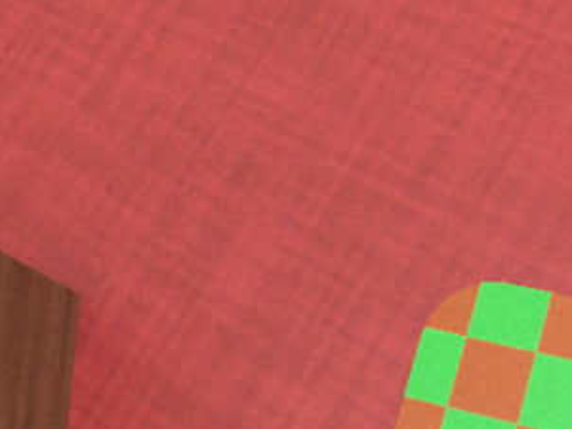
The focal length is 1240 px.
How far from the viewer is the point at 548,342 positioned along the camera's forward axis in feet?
0.554

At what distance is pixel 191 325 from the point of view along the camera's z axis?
192mm

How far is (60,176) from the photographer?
211mm

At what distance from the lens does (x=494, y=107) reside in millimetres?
185

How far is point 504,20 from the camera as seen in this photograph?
19.0 centimetres

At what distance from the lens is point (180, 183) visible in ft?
0.661
